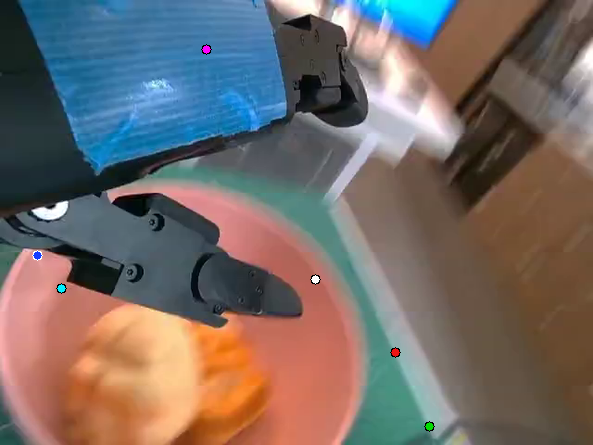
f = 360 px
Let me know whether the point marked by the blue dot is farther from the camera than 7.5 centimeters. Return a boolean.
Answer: True
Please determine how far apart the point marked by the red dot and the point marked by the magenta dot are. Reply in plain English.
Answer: The real-world distance between the point marked by the red dot and the point marked by the magenta dot is approximately 44.4 centimeters.
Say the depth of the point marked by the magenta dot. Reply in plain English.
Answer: The point marked by the magenta dot lies at roughly 6.6 centimeters from the camera.
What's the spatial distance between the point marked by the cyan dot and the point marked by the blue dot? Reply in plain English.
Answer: The point marked by the cyan dot and the point marked by the blue dot sit about 2.5 centimeters from each other.
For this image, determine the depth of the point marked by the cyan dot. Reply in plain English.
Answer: From the lens, the point marked by the cyan dot is about 19.0 centimeters away.
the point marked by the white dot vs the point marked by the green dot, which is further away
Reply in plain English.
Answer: Of the point marked by the white dot and the point marked by the green dot, the camera is farther from the point marked by the green dot.
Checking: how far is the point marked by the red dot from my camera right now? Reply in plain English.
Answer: The camera is separated from the point marked by the red dot by 44.3 centimeters.
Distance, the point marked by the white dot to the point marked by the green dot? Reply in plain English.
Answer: Measured point to point, the point marked by the white dot and the point marked by the green dot are 24.2 centimeters apart.
